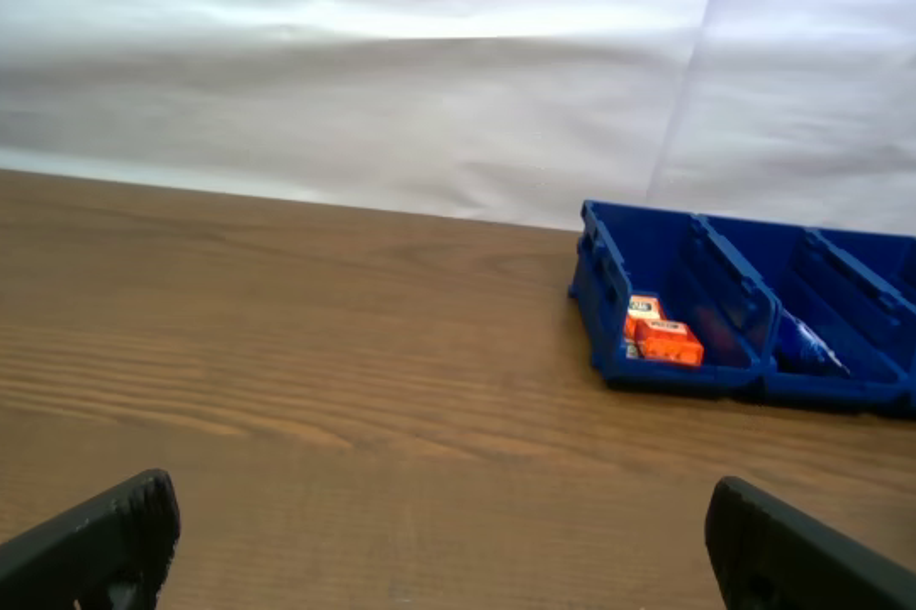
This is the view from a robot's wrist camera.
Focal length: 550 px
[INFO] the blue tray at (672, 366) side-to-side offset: Right: 14.5 centimeters
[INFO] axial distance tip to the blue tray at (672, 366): 24.7 centimeters
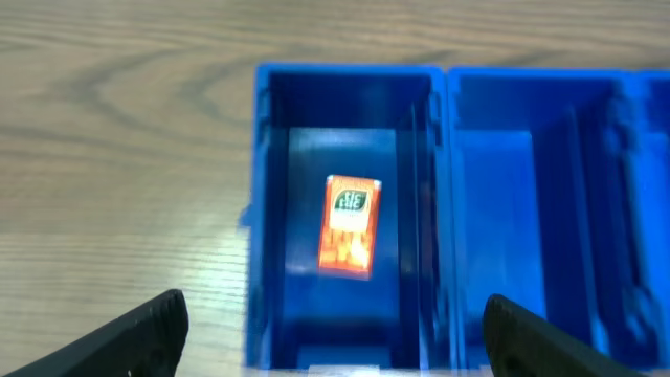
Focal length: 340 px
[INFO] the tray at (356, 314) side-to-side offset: Right: 1.3 centimeters
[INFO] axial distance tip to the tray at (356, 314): 10.0 centimeters
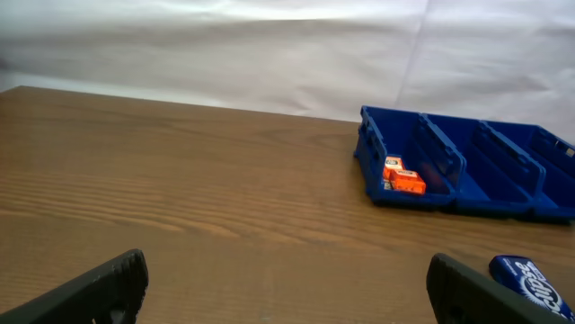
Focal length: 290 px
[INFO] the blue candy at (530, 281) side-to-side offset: Right: 22.9 centimeters
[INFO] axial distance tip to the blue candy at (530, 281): 14.0 centimeters
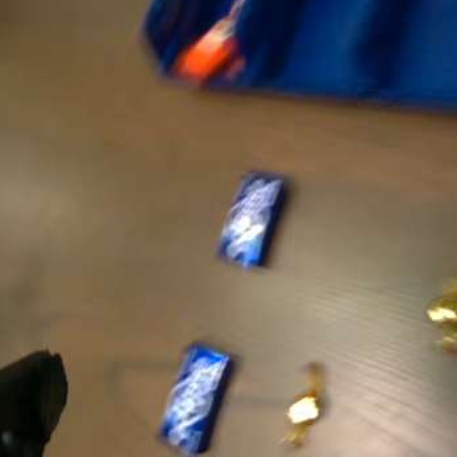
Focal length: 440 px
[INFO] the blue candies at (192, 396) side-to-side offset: Left: 6.4 centimeters
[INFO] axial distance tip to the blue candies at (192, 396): 15.8 centimeters
